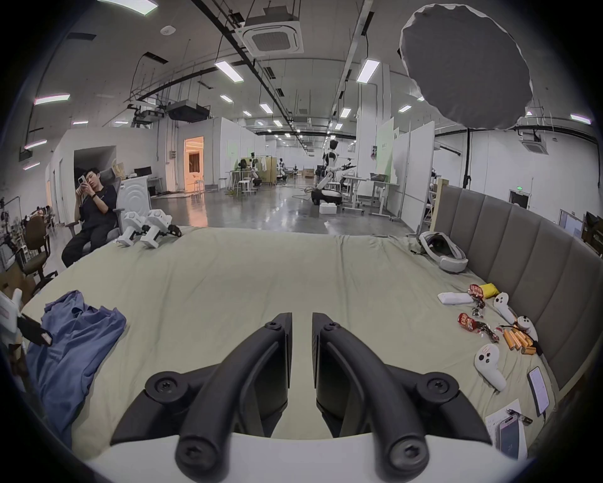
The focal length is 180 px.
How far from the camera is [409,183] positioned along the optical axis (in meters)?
2.72

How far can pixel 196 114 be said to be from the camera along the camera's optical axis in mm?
4778

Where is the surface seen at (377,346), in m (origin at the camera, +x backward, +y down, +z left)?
(-0.314, 0.221, -0.161)

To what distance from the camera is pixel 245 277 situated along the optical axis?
0.53 metres

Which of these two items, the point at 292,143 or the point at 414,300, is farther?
the point at 292,143

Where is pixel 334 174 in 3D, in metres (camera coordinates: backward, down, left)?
(-3.987, -1.578, -0.770)

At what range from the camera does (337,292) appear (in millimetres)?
489

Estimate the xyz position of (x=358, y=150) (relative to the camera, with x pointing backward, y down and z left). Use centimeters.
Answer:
(-503.3, -290.5, -181.7)

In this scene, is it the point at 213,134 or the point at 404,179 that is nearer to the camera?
the point at 404,179

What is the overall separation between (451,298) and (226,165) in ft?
24.34

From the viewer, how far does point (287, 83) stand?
16.904 feet

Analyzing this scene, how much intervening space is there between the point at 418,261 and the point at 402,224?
2748 millimetres

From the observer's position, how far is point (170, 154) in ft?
17.28

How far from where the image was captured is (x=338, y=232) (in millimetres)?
2486

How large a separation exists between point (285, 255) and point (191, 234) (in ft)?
1.82

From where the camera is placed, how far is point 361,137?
4894 millimetres

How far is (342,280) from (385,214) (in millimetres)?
3462

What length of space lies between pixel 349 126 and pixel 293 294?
24.943 ft

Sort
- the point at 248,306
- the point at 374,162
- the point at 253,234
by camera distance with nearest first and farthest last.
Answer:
the point at 248,306 → the point at 253,234 → the point at 374,162

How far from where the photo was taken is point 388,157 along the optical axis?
3.12 meters

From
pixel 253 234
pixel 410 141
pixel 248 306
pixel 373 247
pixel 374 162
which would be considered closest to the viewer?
pixel 248 306

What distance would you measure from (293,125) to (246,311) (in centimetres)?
770.9

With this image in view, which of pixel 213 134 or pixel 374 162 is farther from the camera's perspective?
pixel 213 134
